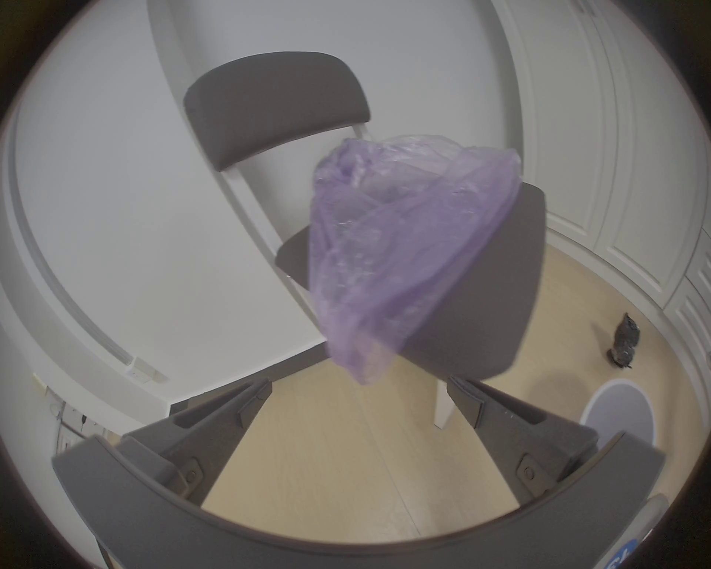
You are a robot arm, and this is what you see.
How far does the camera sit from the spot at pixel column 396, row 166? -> The camera is 24.5 centimetres from the spot at pixel column 396, row 166.
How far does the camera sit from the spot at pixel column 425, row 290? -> The camera is 12.6 centimetres from the spot at pixel column 425, row 290.
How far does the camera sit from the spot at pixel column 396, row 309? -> The camera is 12.3 centimetres from the spot at pixel column 396, row 309.
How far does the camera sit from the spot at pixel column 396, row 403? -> The camera is 46.3 centimetres from the spot at pixel column 396, row 403.
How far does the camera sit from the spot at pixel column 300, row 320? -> The camera is 51.1 centimetres from the spot at pixel column 300, row 320.
